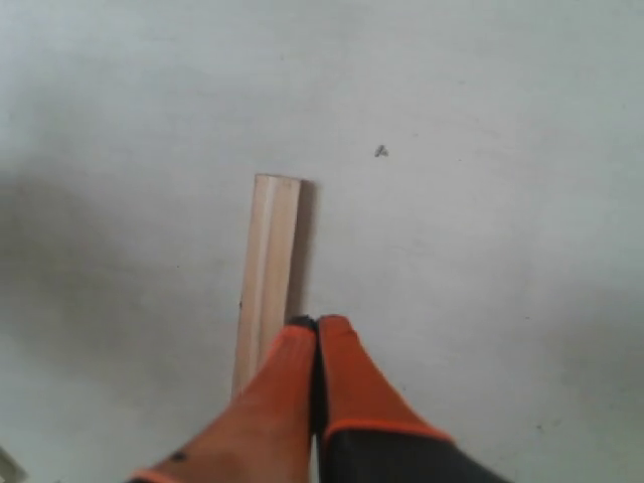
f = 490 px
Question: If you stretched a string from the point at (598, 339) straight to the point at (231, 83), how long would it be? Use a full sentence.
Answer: Going straight from the point at (598, 339) to the point at (231, 83) covers 164 mm.

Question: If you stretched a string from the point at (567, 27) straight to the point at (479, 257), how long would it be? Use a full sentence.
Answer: Going straight from the point at (567, 27) to the point at (479, 257) covers 83 mm.

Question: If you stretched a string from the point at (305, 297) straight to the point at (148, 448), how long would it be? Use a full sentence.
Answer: Going straight from the point at (305, 297) to the point at (148, 448) covers 97 mm.

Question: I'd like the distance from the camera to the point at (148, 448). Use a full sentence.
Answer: The photo places the point at (148, 448) at a depth of 214 mm.

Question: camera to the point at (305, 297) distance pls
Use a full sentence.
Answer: From where the picture was taken, the point at (305, 297) is about 194 mm away.

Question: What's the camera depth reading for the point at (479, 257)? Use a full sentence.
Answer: Along the camera's viewing axis, the point at (479, 257) is 182 mm out.

